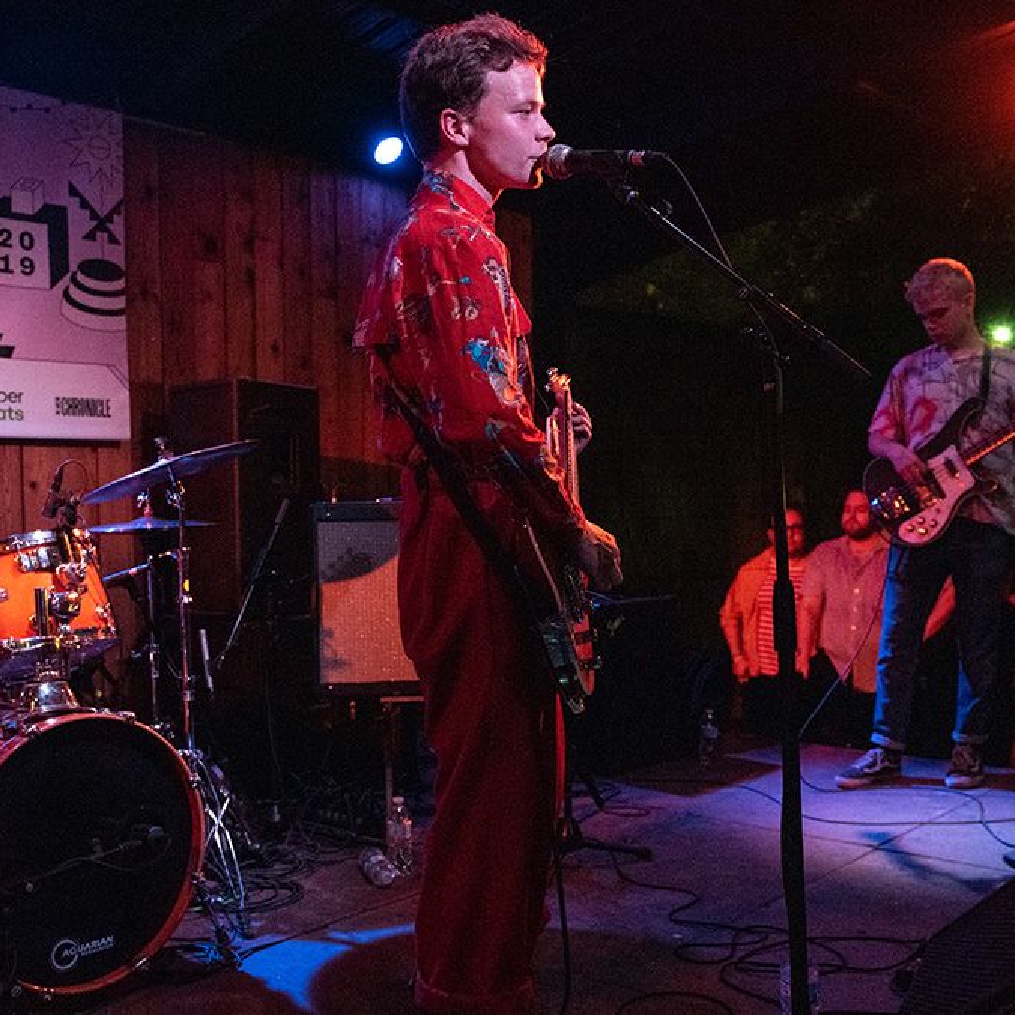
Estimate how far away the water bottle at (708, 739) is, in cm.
585.5
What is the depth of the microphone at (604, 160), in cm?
229.3
